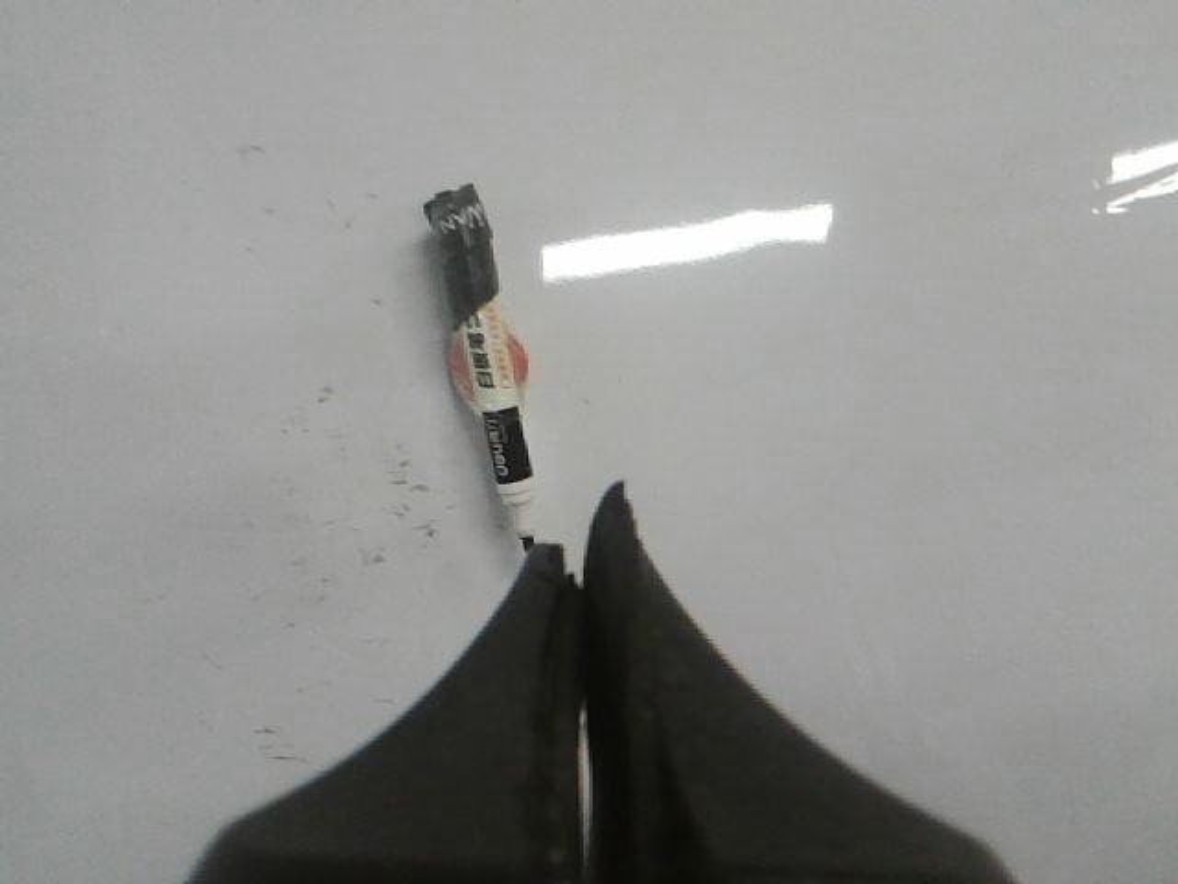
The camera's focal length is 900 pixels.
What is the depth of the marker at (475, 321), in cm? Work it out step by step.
True span: about 12.9 cm
Edge pixels: (440, 194), (535, 531)
Span in the image = sqrt((535 - 440)^2 + (531 - 194)^2) = 350 px
Depth = focal length * true span / span in the image = 900 * 12.9 / 350 = 33.2 cm
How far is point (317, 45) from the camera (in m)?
0.332
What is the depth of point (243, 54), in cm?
33.0
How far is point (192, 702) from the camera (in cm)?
35.5
